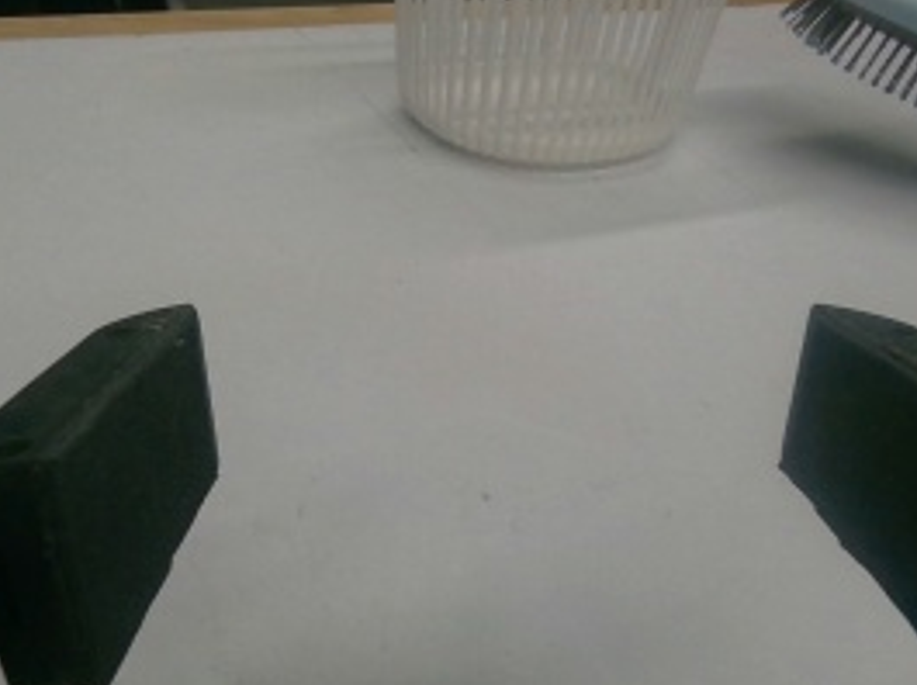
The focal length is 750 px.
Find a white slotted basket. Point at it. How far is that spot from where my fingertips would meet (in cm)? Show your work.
Where the fingertips would meet: pixel (497, 365), depth ≈ 10.8 cm
White slotted basket: pixel (548, 67), depth ≈ 27.0 cm
Ahead = object depth − fingertip depth = 27.0 − 10.8 = 16.2 cm
Right of the fingertips ≈ 2.6 cm
Down from the fingertips ≈ -11.5 cm
Distance = √(ahead² + right² + down²) = √(16.2² + 2.6² + (-11.5)²) = 20.0 cm
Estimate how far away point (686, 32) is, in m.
0.279
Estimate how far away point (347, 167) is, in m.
0.284
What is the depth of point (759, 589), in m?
0.163
